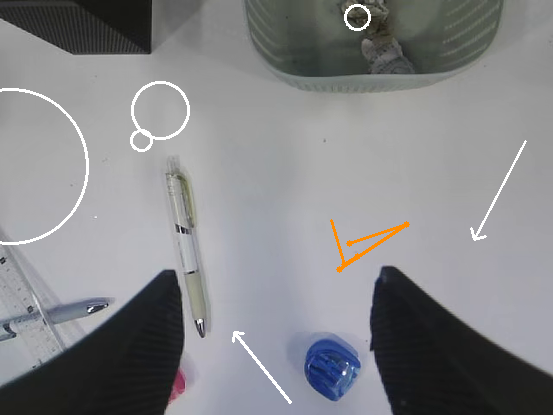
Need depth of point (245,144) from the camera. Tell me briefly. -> Close to 35.0 cm.
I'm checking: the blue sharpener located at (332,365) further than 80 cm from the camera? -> Nope
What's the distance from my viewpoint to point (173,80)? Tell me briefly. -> Roughly 35.7 cm.
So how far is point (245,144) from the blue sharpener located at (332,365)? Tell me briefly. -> About 18.7 cm apart.
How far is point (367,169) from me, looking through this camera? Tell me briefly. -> Depth: 33.8 cm.
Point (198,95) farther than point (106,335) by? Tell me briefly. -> I'd say 27.1 cm.
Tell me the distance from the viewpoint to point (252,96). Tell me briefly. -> About 34.8 cm.
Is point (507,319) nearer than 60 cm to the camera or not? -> Yep
